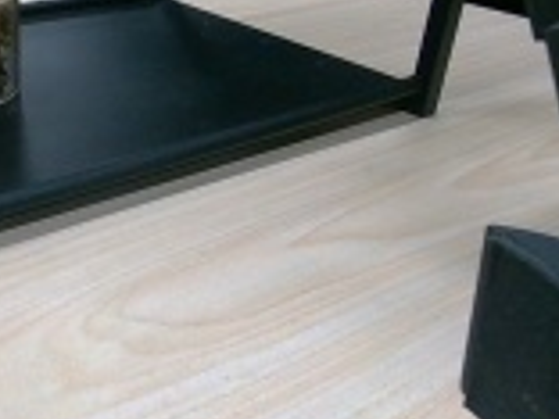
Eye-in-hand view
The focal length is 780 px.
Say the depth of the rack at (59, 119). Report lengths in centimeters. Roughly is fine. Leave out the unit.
31

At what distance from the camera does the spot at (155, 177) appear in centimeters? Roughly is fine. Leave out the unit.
29

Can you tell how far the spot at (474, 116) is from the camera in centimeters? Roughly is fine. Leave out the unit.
39

